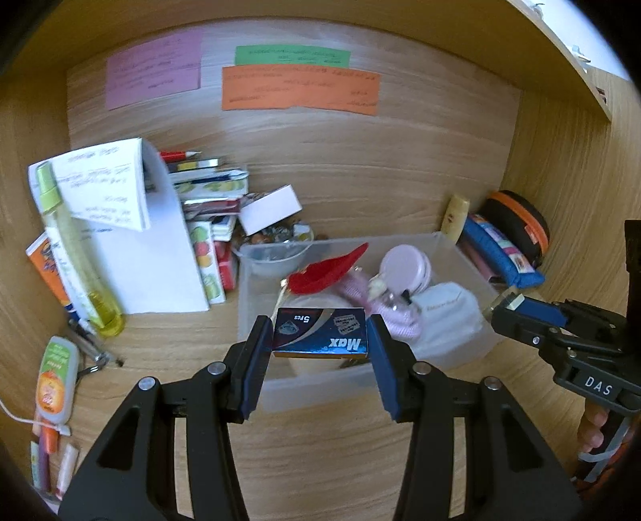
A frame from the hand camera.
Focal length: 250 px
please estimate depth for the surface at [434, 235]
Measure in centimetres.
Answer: 30.3 cm.
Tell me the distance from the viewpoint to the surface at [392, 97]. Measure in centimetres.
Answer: 28.3 cm.
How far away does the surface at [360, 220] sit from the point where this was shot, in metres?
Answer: 0.396 m.
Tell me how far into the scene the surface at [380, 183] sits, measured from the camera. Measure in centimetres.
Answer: 36.5 cm.
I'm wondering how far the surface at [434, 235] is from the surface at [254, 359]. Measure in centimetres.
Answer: 28.9 cm.
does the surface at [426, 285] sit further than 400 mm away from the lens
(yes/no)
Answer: No.
